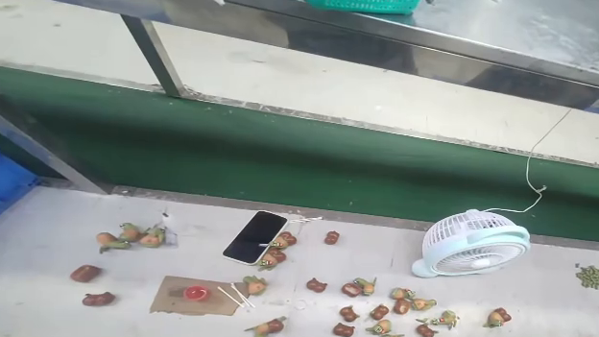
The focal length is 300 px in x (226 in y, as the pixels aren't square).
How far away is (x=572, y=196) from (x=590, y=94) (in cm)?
72.7

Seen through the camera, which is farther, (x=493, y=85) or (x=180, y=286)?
(x=180, y=286)

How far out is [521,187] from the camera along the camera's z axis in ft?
2.625

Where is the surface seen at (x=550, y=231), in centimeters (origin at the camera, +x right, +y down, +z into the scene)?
(72.4, 21.7, 70.6)

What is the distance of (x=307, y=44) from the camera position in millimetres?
408

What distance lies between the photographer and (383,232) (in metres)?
0.685

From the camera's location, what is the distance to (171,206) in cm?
76.5

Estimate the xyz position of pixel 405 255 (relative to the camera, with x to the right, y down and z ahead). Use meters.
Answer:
(0.238, 0.260, 0.635)

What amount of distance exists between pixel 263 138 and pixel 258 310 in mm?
598

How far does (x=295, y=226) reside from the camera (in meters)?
0.714

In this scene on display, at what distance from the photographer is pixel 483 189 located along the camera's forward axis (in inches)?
31.44

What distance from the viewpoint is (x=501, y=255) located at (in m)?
0.471

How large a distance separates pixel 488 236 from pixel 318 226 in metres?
0.386

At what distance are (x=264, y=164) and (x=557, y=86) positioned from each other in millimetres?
667

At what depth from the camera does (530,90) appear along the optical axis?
370 mm

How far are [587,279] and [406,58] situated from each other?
2.693 feet

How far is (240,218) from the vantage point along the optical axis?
28.55 inches

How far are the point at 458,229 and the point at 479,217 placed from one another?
2.02 inches

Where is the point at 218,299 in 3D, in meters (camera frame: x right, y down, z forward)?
(-0.167, 0.344, 0.594)
